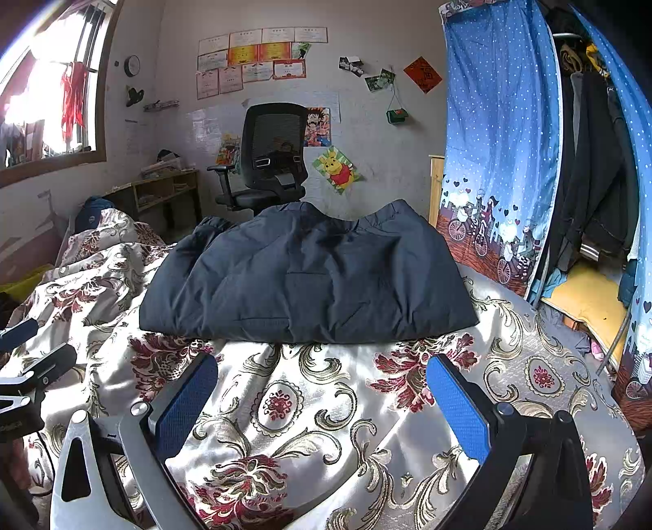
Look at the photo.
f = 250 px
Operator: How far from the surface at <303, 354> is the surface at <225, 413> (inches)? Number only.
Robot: 5.4
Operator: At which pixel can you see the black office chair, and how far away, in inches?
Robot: <268, 162>, 46.9 in
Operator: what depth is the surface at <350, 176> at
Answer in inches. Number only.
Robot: 81.2
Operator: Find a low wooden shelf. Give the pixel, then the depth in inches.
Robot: <167, 191>, 50.0 in
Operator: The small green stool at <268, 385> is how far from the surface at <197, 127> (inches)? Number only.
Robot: Can't see any small green stool
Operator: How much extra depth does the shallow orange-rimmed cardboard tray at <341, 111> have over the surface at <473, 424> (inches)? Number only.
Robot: No shallow orange-rimmed cardboard tray visible
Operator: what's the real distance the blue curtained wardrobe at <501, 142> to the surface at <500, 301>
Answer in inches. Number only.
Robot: 31.1
